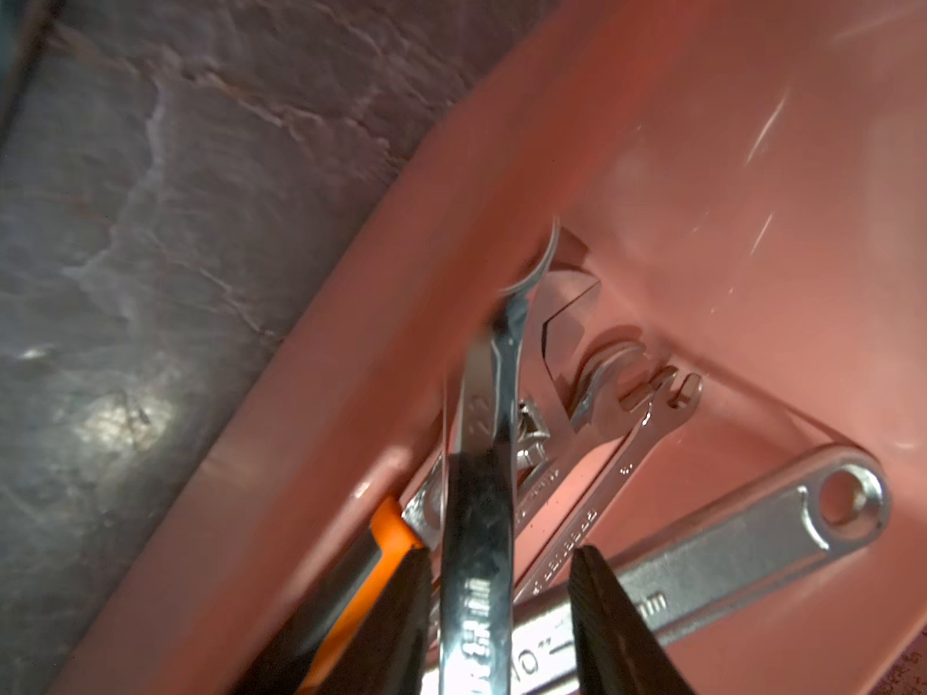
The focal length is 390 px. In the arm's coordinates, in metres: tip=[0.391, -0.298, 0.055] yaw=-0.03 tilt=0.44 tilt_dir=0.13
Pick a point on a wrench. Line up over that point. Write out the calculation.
Wrench: pixel (673, 406)
Going straight down, the gripper lands at: (501, 564)
Error right in the image ~ 0.084 m
Error up in the image ~ 0.006 m
Image right, in the arm's axes = (cos(yaw), sin(yaw)) = (cos(-0.03), sin(-0.03)) = (1.000, -0.030)
Image up, in the arm's axes = (-sin(yaw), cos(yaw)) = (0.030, 1.000)
Move = error right * image right + error up * image up = 0.084 * (1.000, -0.030) + 0.006 * (0.030, 1.000) = (0.084, 0.003) m
Goal = tip + move = (0.391, -0.298) + (0.084, 0.003) = (0.475, -0.295) m
Distance to move = sqrt(0.084**2 + 0.003**2) = 0.084 m
Already lined up (within 0.02 m)? 0.084 >= 0.02, so no
